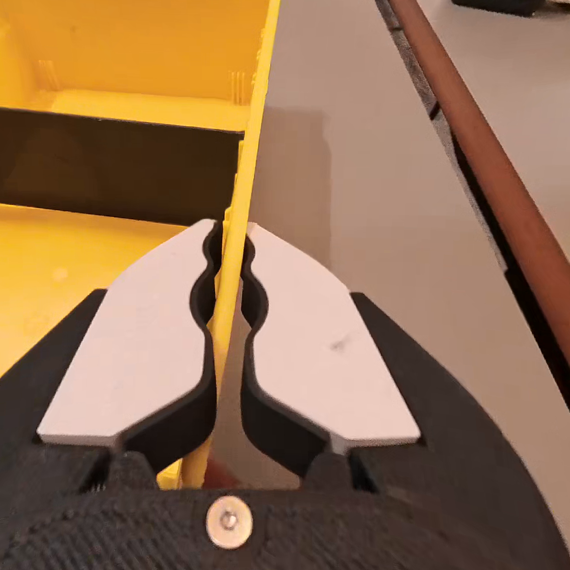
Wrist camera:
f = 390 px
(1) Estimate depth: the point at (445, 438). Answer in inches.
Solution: 2.8 in
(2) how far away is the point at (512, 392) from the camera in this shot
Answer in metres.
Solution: 0.209 m
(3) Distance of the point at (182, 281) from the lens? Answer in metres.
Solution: 0.096 m
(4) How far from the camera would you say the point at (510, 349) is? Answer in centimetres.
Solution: 22.0 cm
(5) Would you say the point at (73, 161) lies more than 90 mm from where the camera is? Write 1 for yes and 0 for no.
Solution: 1
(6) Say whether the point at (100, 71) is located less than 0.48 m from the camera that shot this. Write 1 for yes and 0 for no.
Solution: 1
